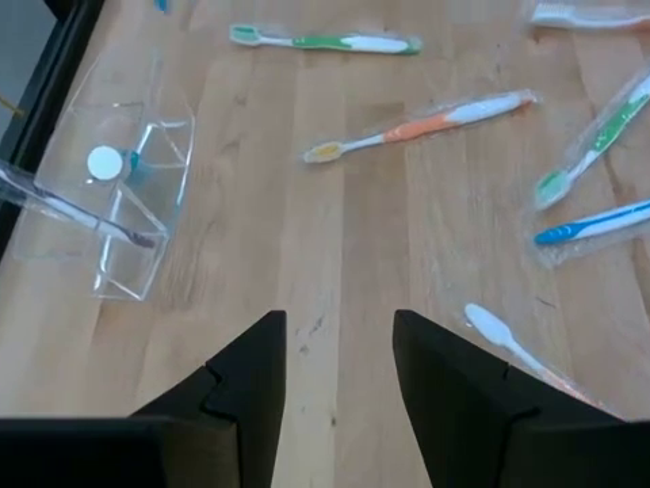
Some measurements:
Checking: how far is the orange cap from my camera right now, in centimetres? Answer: not in frame
Where in the image do you see a white-capped teal tube, and how far from the camera (in centimetres)? Answer: (109, 164), 28.3 centimetres
